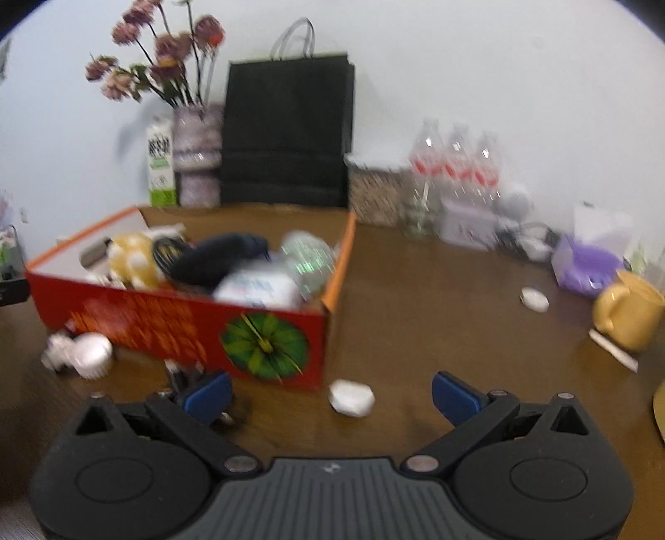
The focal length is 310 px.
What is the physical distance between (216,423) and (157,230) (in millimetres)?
293

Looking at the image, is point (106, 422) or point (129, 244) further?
point (129, 244)

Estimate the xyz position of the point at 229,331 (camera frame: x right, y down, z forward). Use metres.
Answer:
(-0.066, 0.020, 0.189)

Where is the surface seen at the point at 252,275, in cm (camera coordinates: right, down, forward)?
(-6.8, -2.1, 25.5)

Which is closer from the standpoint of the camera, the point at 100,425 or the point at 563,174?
the point at 100,425

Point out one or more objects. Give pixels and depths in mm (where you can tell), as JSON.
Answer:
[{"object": "white cap", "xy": [534, 299], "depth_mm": 343}, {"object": "purple tissue pack", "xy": [586, 270], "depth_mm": 376}, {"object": "yellow plush toy", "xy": [133, 260], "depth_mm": 283}, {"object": "white packet", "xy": [258, 289], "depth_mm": 240}, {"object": "dark blue case", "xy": [220, 260], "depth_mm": 233}, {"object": "yellow mug", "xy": [630, 312]}]

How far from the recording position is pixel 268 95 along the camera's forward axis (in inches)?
18.99

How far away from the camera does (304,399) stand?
0.685 ft

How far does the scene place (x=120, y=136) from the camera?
0.671 m

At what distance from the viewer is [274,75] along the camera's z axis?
1.515 feet

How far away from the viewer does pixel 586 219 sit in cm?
37.9

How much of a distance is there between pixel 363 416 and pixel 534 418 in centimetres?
13.7

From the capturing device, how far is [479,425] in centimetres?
7.0

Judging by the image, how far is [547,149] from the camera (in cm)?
49.7

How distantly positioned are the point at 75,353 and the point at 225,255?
16.0 cm

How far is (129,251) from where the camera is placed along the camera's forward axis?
29.3 centimetres

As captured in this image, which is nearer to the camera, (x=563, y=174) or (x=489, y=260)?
(x=489, y=260)

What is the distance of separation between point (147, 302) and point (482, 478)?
0.211 meters
